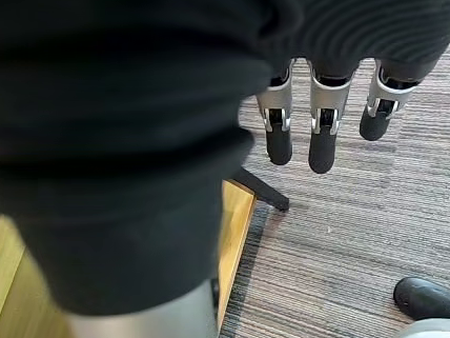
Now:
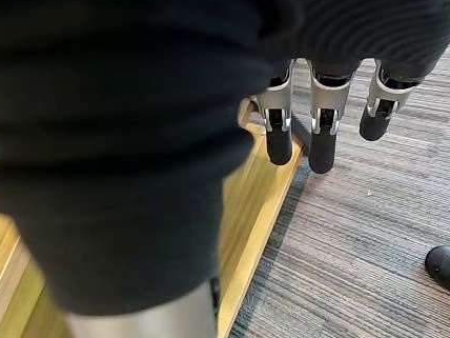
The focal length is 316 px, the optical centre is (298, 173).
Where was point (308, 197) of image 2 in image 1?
[268, 241]
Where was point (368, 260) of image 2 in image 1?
[337, 302]
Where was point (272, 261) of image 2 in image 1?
[238, 317]
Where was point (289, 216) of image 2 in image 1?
[250, 264]
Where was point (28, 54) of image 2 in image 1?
on the gripper
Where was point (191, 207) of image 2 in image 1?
on the gripper
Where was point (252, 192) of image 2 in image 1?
hidden
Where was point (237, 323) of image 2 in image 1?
out of view
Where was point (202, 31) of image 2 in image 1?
on the gripper
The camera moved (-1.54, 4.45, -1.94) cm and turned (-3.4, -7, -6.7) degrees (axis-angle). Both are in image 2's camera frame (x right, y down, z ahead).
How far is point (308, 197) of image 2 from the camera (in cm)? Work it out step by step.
Same point in image 1: (268, 241)
Lens distortion: small
Without the rotation = (268, 241) rotated by (3.4, 7, 6.7) degrees = (300, 220)
Parallax in y = 220 − 197 = 23 px
Pixels from centre = 220 − 173 = 47 px
Depth = (focal length × move down − pixels from centre × move ahead) ÷ parallax = (316 × 4.45 − 47 × (-1.94)) ÷ 23 = (1406.2 − (-91.18)) ÷ 23 = 1497.38 ÷ 23 = 65.1 cm
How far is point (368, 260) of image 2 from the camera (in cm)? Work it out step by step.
Same point in image 1: (337, 302)
Lens distortion: small
Without the rotation = (337, 302) rotated by (3.4, 7, 6.7) degrees = (361, 289)
Parallax in y = 289 − 260 = 29 px
Pixels from centre = 289 − 173 = 116 px
Depth = (focal length × move down − pixels from centre × move ahead) ÷ parallax = (316 × 4.45 − 116 × (-1.94)) ÷ 29 = (1406.2 − (-225.04)) ÷ 29 = 1631.24 ÷ 29 = 56.2 cm
